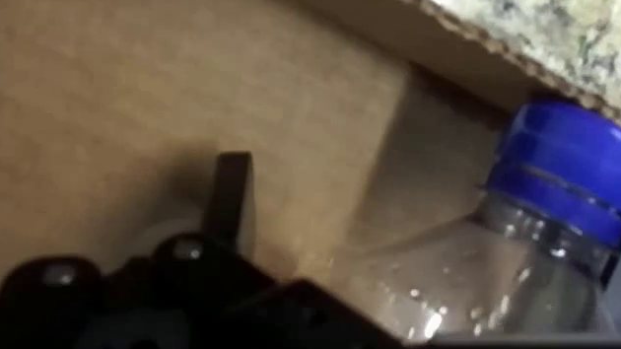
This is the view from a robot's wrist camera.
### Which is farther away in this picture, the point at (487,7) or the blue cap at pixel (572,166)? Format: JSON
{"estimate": "point at (487,7)"}

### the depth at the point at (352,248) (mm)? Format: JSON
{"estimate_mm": 178}

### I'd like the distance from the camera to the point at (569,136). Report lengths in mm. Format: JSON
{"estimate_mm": 142}

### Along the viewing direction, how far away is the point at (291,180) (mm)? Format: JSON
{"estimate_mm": 171}

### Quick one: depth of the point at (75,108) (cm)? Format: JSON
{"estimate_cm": 15.6}

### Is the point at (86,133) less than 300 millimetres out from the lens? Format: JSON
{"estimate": true}

